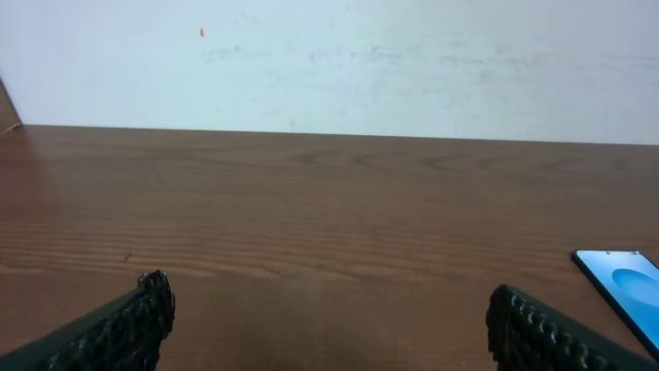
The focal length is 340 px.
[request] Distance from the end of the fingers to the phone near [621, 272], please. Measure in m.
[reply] 0.377
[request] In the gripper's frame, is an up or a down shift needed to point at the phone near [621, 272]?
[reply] down
